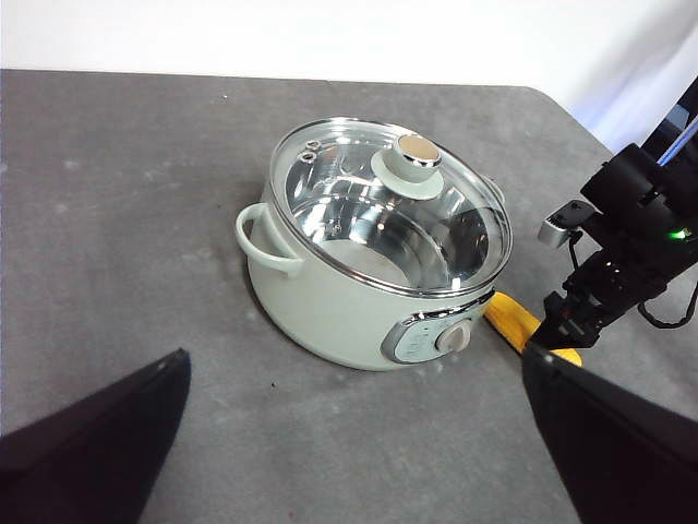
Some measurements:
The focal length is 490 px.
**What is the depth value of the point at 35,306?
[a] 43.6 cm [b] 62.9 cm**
[a]

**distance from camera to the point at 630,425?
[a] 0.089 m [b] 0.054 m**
[a]

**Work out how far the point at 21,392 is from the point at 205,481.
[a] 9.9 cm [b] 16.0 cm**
[b]

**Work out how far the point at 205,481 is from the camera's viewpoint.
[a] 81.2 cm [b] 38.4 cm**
[b]

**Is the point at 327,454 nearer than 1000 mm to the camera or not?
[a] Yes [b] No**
[a]

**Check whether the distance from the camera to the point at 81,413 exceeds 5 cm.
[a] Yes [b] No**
[a]

